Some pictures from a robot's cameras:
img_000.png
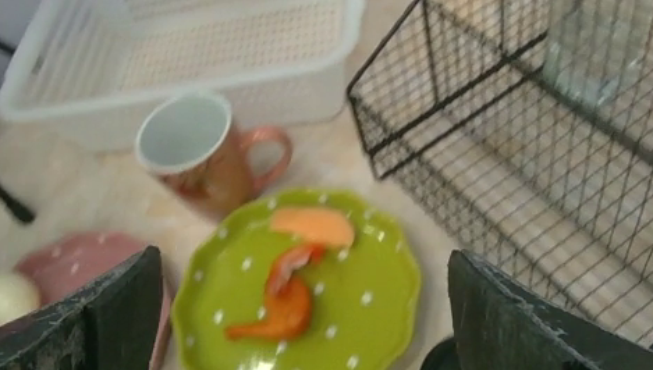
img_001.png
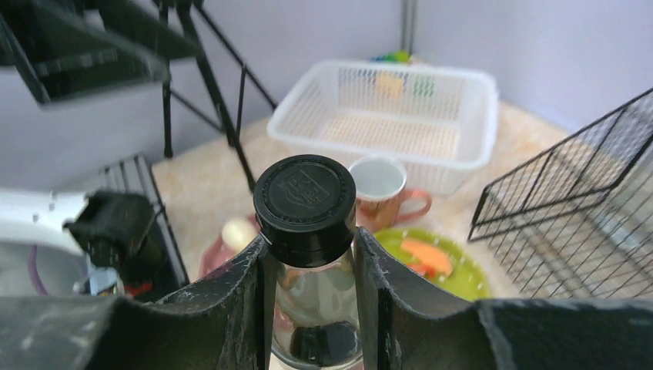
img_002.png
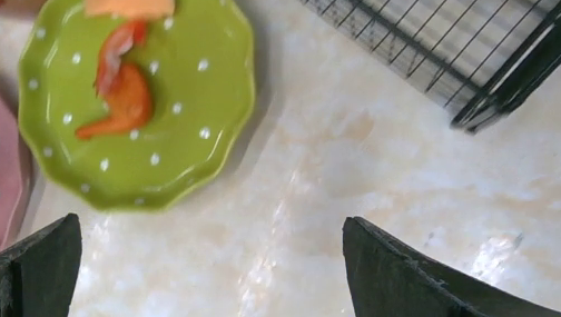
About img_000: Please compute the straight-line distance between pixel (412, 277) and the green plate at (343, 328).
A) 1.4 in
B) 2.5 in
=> B
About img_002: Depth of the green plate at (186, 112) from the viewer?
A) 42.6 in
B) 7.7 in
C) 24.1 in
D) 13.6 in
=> D
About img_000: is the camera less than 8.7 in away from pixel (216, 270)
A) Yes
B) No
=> B
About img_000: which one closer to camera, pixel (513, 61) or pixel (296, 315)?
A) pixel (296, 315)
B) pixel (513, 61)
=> A
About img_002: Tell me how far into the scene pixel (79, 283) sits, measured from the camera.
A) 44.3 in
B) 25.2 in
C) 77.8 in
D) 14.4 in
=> D
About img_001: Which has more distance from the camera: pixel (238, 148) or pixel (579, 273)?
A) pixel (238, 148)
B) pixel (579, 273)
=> A
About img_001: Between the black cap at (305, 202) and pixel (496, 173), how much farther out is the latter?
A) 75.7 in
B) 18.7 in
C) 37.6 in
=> B
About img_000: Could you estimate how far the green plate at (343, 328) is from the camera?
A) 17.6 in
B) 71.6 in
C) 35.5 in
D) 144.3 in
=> A
